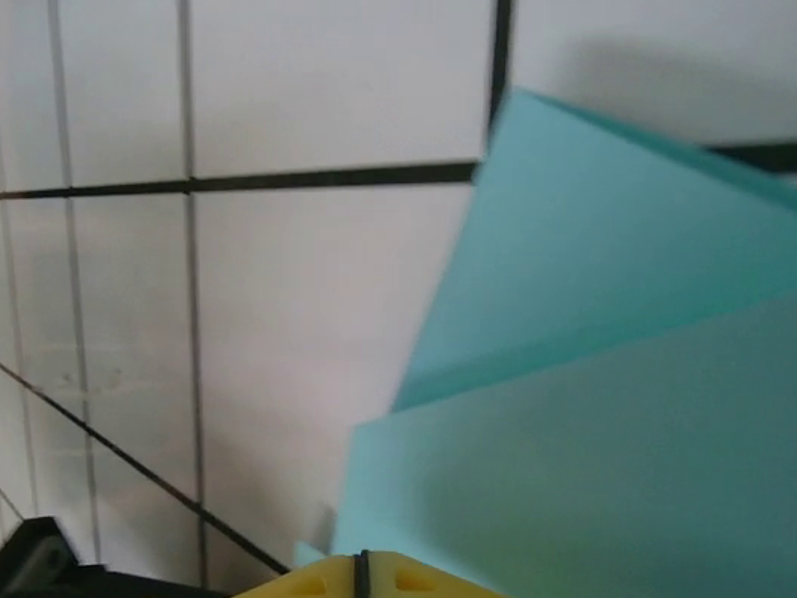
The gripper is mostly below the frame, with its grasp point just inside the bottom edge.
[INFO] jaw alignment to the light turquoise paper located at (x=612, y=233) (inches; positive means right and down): +1.3, -2.1
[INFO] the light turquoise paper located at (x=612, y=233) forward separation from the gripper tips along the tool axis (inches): 0.3
